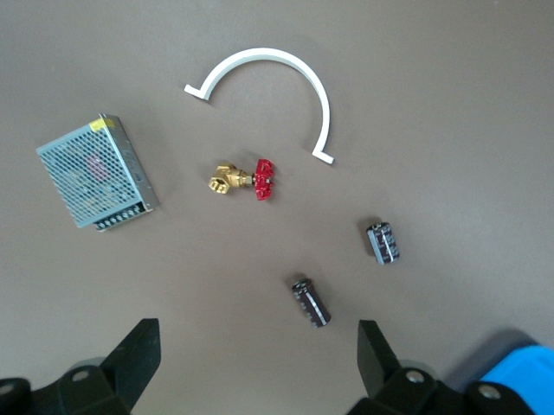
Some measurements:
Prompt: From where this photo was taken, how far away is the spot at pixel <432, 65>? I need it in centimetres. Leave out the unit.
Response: 39.8

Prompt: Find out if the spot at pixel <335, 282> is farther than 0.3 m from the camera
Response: Yes

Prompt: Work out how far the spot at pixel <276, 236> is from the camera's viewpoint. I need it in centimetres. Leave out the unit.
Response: 45.4

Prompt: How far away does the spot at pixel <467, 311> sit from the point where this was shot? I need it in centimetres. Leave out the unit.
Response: 45.7

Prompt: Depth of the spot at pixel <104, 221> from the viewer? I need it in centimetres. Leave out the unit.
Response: 44.9

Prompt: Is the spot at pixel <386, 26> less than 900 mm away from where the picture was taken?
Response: Yes

